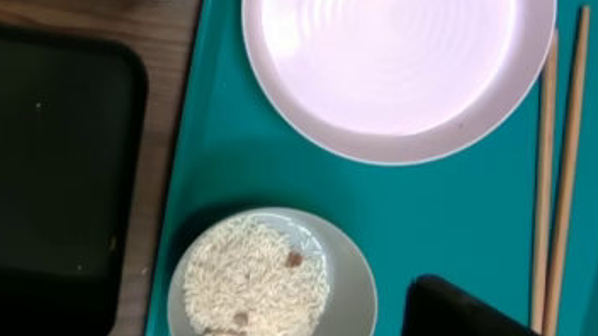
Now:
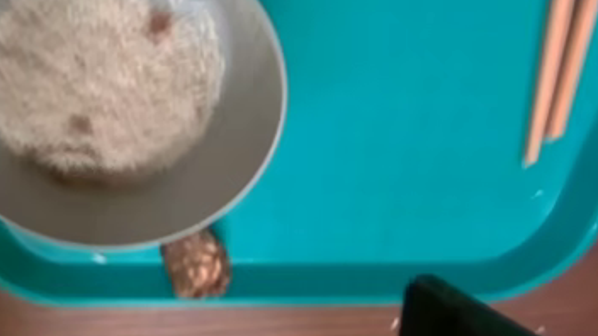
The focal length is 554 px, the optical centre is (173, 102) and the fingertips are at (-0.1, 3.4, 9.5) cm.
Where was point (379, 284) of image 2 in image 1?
out of view
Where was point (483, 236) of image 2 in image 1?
out of view
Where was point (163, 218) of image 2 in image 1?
out of view
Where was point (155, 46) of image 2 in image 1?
[291, 275]
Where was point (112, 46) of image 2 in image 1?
[267, 272]
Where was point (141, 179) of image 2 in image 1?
out of view
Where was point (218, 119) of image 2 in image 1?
[323, 326]
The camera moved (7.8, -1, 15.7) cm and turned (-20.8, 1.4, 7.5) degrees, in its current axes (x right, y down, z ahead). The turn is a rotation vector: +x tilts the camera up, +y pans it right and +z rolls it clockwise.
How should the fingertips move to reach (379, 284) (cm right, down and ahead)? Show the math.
Same point in image 1: out of view, so can't triangulate
Estimated depth ≈ 28.0 cm
Right of the camera = (x - centre x) · depth / focal length = (379 - 173) · 28.0 / 554 = 10.4 cm
Down from the camera = (y - centre y) · depth / focal length = (284 - 102) · 28.0 / 554 = 9.2 cm
From the fingertips = (right, down, depth) - fingertips = (10.4, 9.2, 28.0) - (-0.1, 3.4, 9.5) = (10.5, 5.8, 18.5) cm
Between the fingers? no
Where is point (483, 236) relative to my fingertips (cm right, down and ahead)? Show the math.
Same point in image 1: out of view, so can't triangulate
Estimated depth ≈ 28.1 cm
Right of the camera ≈ 15.9 cm
Down from the camera ≈ 6.9 cm
From the fingertips = (right, down, depth) - fingertips = (15.9, 6.9, 28.1) - (-0.1, 3.4, 9.5) = (16.0, 3.5, 18.6) cm
Between the fingers? no
